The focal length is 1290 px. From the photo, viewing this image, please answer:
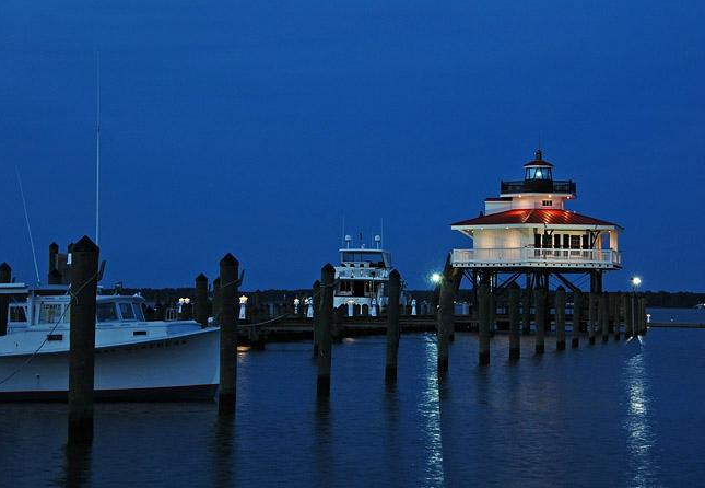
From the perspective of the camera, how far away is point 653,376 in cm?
4894

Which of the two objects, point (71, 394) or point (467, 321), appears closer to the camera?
point (71, 394)

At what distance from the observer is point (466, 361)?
53.9m

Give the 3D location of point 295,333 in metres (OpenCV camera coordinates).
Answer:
(-3.11, 4.88, 70.87)

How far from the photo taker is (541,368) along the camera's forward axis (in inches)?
1993

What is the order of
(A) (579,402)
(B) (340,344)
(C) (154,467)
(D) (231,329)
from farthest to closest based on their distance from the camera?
(B) (340,344) → (A) (579,402) → (D) (231,329) → (C) (154,467)

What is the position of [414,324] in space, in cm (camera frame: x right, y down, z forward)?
(364, 470, 7569)

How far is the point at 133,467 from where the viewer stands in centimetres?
2509

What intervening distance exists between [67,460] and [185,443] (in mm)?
3119

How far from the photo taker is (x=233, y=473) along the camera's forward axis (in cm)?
2479

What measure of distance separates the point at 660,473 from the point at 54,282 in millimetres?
19765

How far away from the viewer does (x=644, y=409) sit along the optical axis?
3666cm

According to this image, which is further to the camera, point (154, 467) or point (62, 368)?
point (62, 368)

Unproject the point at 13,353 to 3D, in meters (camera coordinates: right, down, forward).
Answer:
(-8.54, 2.77, 32.62)

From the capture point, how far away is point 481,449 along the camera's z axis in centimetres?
2820

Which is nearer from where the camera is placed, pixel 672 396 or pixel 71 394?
pixel 71 394

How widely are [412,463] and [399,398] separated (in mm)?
11798

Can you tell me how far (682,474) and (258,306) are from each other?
161 feet

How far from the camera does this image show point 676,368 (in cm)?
5494

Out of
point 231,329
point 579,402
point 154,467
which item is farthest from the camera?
point 579,402

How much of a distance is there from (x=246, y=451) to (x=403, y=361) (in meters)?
28.3

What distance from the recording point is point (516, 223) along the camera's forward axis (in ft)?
261

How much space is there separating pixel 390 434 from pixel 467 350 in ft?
106
